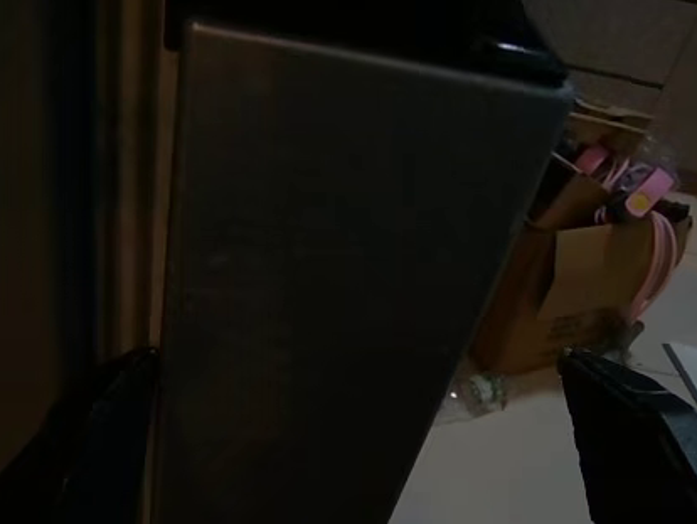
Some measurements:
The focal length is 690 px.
Range to the point at (177, 344)? A rough figure will do. -> ~101 mm
What's the z-distance of the point at (170, 359) from the camera? A rough figure will do. -> ~103 mm
How far apart are the point at (170, 221) and the point at (622, 369) in real space, point to point? A rough figure will do. -> ~67 mm
What is the true 3D distance from the point at (177, 344) to the point at (170, 359)? A rough figure will do. -> ~4 mm
farther from camera: the point at (588, 171) or the point at (287, 361)? -> the point at (588, 171)
